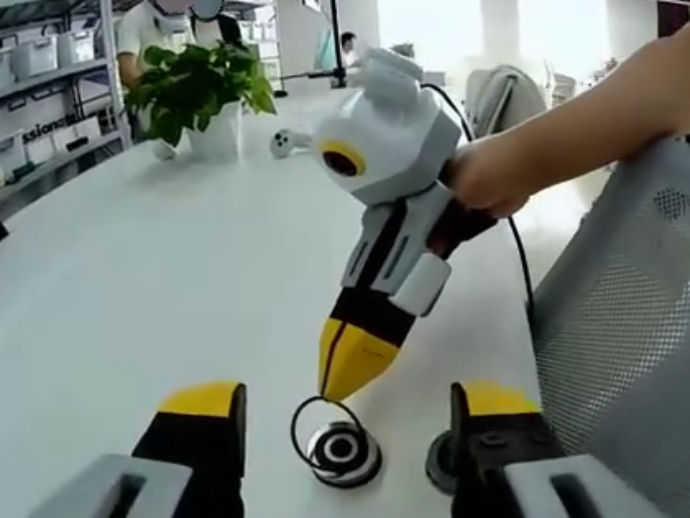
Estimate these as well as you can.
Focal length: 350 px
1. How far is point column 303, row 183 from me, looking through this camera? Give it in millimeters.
Around 577 millimeters.
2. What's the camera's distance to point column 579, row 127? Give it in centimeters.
Around 19.2 centimeters.
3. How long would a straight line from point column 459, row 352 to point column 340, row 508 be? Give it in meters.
Around 0.148 meters.
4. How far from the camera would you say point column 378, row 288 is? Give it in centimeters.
Around 18.5 centimeters.
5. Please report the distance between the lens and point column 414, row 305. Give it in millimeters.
Around 174 millimeters.
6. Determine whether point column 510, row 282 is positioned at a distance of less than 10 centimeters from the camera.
Nope.
